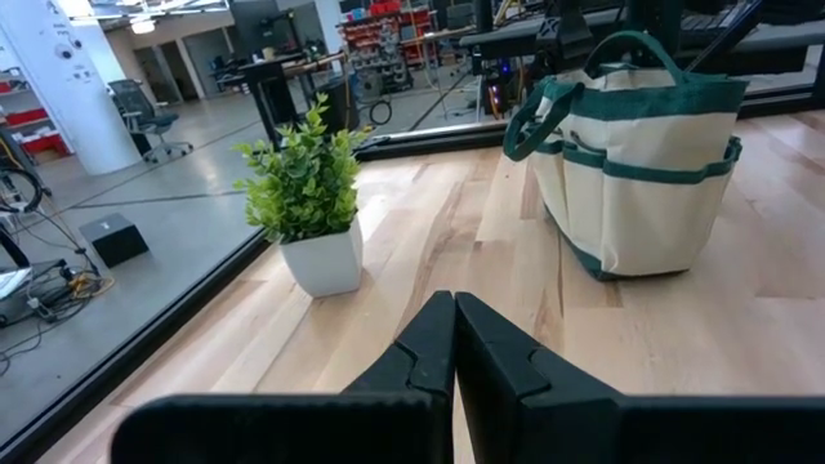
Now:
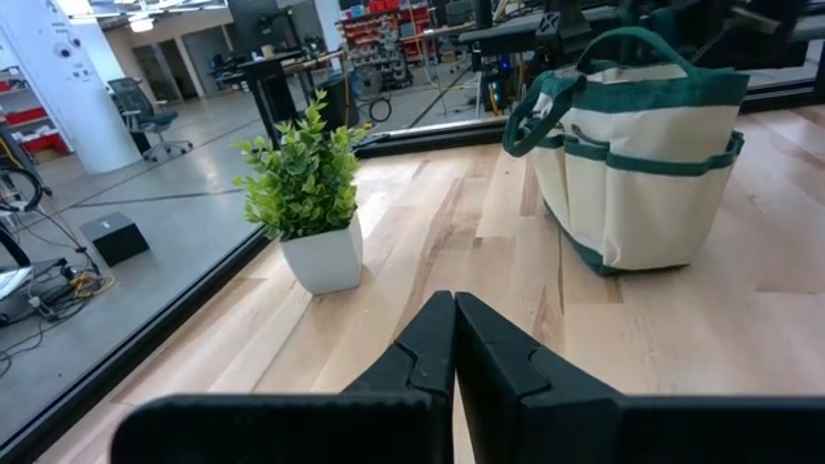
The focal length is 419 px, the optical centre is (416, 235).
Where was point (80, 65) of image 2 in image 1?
[81, 66]
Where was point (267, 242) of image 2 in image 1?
[267, 245]
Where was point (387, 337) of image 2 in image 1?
[387, 338]
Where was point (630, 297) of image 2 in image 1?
[630, 301]
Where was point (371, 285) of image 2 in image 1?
[372, 288]
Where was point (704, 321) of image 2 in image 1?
[703, 326]
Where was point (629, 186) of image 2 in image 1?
[626, 193]
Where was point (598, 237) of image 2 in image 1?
[597, 243]
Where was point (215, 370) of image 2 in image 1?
[216, 372]
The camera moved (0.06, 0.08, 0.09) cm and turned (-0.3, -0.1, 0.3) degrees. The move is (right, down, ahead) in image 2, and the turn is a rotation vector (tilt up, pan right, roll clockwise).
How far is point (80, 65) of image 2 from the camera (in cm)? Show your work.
Match in image 1: (81, 66)
Lens distortion: small
Without the rotation = (81, 66) rotated by (0.3, 0.1, -0.3) degrees = (81, 65)
Shift in x = 81 - 80 = 1 px, too small to triangulate
Estimated depth ≈ 341.4 cm
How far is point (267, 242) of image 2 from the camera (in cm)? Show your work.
Match in image 1: (267, 245)
Lens distortion: small
Without the rotation = (267, 245) rotated by (0.3, 0.1, -0.3) degrees = (268, 244)
Shift in y = 244 - 242 = 2 px, too small to triangulate
Estimated depth ≈ 50.5 cm
